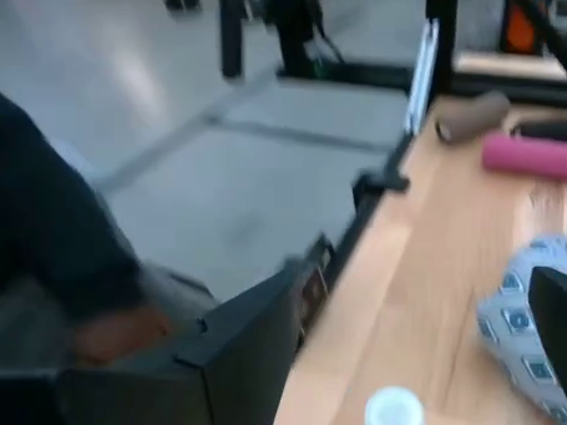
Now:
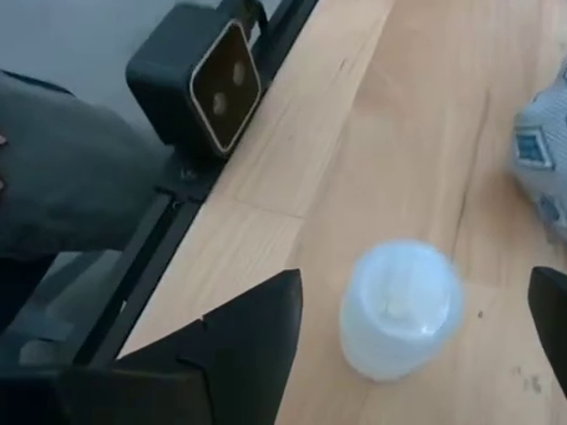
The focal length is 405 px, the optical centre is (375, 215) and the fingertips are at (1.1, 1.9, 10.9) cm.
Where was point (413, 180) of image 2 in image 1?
[420, 348]
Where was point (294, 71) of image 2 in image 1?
[349, 277]
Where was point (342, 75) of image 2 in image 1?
[378, 280]
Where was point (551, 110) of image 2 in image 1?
[492, 306]
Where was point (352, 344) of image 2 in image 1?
out of view
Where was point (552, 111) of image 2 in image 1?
[493, 307]
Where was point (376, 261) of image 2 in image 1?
[378, 399]
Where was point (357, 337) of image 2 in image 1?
out of view
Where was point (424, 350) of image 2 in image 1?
out of view
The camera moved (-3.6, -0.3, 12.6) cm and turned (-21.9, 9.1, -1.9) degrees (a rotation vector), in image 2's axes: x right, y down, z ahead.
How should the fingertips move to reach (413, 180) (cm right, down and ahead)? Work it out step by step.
In image 1: (420, 348)
Lens distortion: small
Corrected for the turn = (420, 348) rotated by (21.9, -9.1, 1.9) degrees = (352, 188)
Disparity in x = 352 - 413 = -61 px
Pixels from centre = 352 - 375 = -23 px
Depth = (focal length * move right - pixels from centre * move ahead) / disparity = (405 * (-3.6) - (-23) * 12.6) / (-61) = (-1458 - (-289.8)) / (-61) = -1168.2 / (-61) = 19.2 cm
Right of the camera = (x - centre x) * depth / focal length = (413 - 375) * 19.2 / 405 = 1.8 cm
Down from the camera = (y - centre y) * depth / focal length = (180 - 215) * 19.2 / 405 = -1.7 cm
From the fingertips = (right, down, depth) - fingertips = (1.8, -1.7, 19.2) - (1.1, 1.9, 10.9) = (0.7, -3.6, 8.3) cm
Is that point where the fingertips would close? no
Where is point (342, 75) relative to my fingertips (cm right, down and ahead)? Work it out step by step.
In image 1: (378, 280)
Lens distortion: small
Corrected for the turn = (378, 280) rotated by (21.9, -9.1, 1.9) degrees = (312, 122)
Disparity in y = 122 - 75 = 47 px
Pixels from centre = 122 - 215 = -93 px
Depth = (focal length * move down - pixels from centre * move ahead) / disparity = (405 * (-0.3) - (-93) * 12.6) / 47 = (-121.5 - (-1171.8)) / 47 = 1050.3 / 47 = 22.3 cm
Right of the camera = (x - centre x) * depth / focal length = (342 - 375) * 22.3 / 405 = -1.8 cm
Down from the camera = (y - centre y) * depth / focal length = (75 - 215) * 22.3 / 405 = -7.7 cm
From the fingertips = (right, down, depth) - fingertips = (-1.8, -7.7, 22.3) - (1.1, 1.9, 10.9) = (-2.9, -9.6, 11.4) cm
Is that point where the fingertips would close? no
